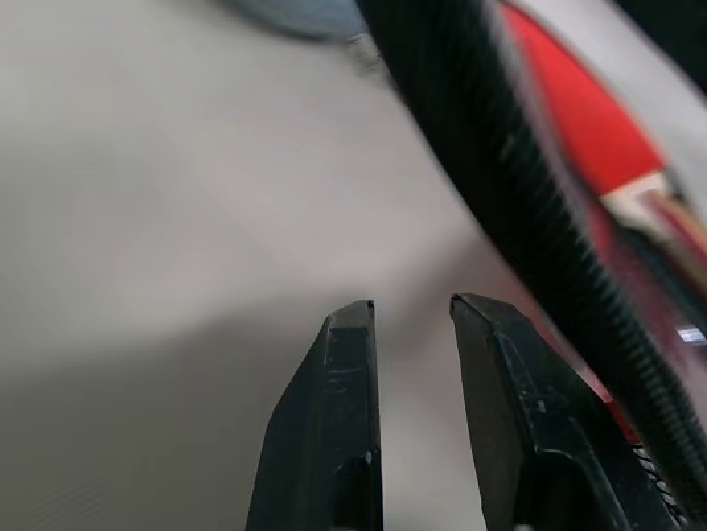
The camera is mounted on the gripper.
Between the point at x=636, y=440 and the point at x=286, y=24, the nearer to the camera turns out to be the point at x=636, y=440.
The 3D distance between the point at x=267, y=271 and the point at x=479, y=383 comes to 6 centimeters.
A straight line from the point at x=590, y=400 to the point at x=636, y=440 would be 1 centimeter long.
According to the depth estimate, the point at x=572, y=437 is 6 centimeters from the camera.
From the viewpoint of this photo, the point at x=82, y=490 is 8 centimeters away.
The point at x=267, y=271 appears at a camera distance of 12 centimeters.
